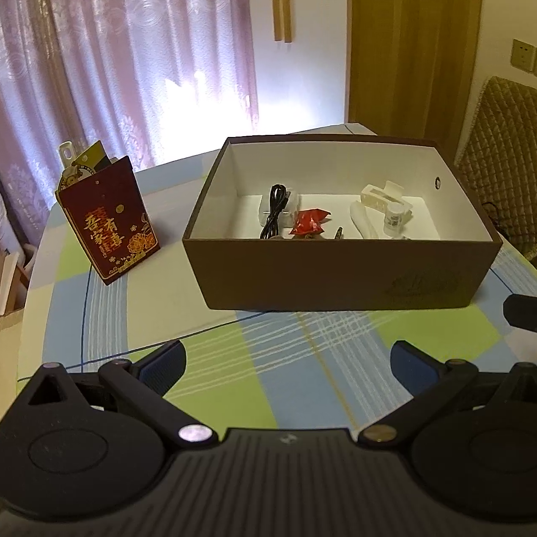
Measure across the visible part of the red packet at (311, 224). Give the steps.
Real span ~ 4.2 cm
Edges: (296, 218), (322, 228)
Apparent span = sqrt((322 - 296)**2 + (228 - 218)**2) = 28 px
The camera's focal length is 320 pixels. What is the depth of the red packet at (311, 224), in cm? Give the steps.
Depth = focal length * real span / apparent span = 320 * 4.2 / 28 = 48.0 cm
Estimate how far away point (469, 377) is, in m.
0.079
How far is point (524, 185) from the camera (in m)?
0.700
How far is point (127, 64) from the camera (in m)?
1.050
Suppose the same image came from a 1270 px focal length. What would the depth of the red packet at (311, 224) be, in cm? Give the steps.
Depth = focal length * real span / apparent span = 1270 * 4.2 / 28 = 190.5 cm
